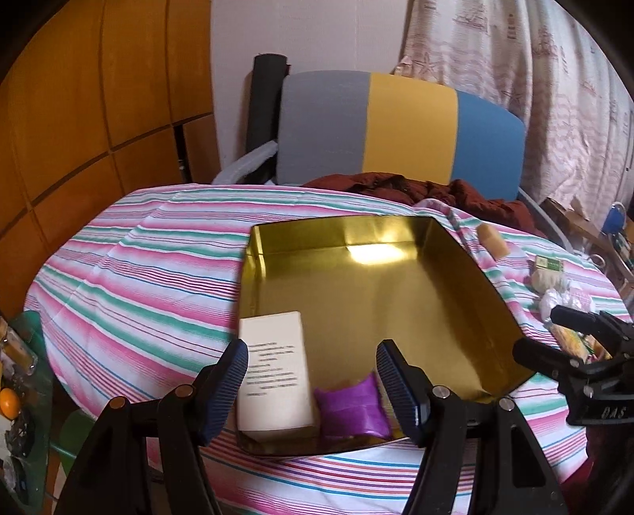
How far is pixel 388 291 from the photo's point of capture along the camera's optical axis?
0.298 metres

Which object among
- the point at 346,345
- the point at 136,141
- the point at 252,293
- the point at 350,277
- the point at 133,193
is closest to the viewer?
the point at 346,345

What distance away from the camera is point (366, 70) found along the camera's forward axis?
929 millimetres

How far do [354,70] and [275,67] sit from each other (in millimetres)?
380

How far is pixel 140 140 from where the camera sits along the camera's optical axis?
2.360 feet

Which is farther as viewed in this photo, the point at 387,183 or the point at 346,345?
the point at 387,183

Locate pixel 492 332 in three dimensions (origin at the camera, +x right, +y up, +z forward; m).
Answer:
(0.209, -0.083, 0.225)

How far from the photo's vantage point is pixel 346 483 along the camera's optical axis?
128 millimetres

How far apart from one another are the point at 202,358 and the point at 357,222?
268 mm

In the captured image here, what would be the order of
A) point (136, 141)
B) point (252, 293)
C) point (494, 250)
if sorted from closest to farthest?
point (252, 293) < point (494, 250) < point (136, 141)

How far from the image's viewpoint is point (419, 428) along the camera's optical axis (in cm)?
5.8

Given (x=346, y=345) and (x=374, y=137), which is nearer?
(x=346, y=345)

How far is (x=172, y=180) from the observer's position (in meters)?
0.992

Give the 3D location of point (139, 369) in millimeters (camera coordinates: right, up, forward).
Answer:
(-197, -120, 195)

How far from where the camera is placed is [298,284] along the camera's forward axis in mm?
306

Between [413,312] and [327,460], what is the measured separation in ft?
0.629

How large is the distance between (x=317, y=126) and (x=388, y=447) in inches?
41.66

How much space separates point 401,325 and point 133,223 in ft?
1.915

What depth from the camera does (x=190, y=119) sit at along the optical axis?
1.006 meters

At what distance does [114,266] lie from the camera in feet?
1.091

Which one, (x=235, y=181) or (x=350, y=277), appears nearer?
(x=350, y=277)

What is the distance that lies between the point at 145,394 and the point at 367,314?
0.264 meters

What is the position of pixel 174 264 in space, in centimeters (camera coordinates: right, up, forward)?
(-22.4, -0.8, 33.8)
